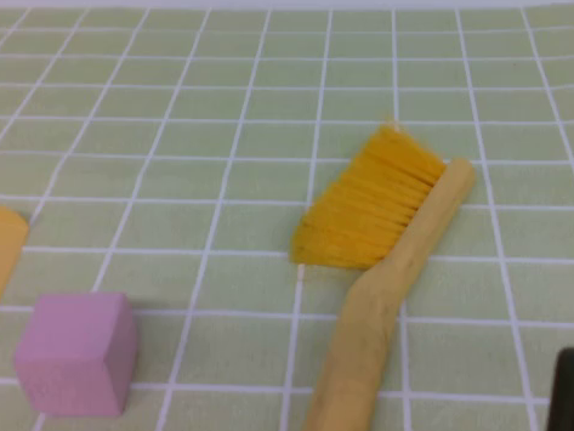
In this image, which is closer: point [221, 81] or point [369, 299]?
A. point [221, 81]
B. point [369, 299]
B.
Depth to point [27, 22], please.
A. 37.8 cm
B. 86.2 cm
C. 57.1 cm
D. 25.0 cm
C.
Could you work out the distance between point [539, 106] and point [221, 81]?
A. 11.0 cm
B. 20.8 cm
B.
